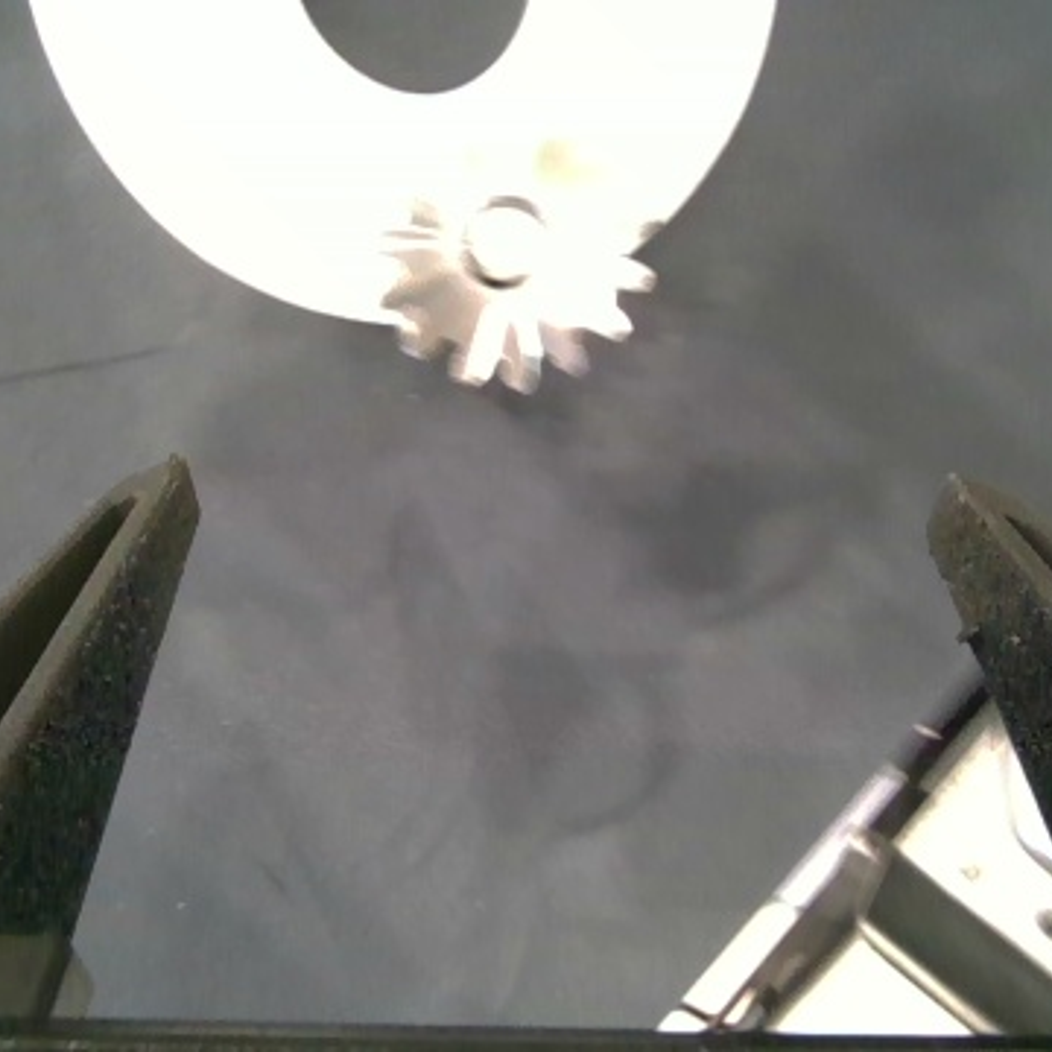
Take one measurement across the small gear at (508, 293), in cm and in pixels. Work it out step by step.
Physical span ~ 4.2 cm
Endpoints: (390, 293), (615, 293)
Apparent span = 615 - 390 = 225 px
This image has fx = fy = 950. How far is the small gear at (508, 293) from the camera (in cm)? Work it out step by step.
Depth = focal length * physical span / apparent span = 950 * 4.2 / 225 = 17.7 cm
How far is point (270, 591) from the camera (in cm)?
21.9
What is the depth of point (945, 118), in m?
0.215
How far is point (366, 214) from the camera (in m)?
0.193
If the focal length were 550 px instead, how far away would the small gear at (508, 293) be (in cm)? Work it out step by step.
Depth = focal length * physical span / apparent span = 550 * 4.2 / 225 = 10.3 cm
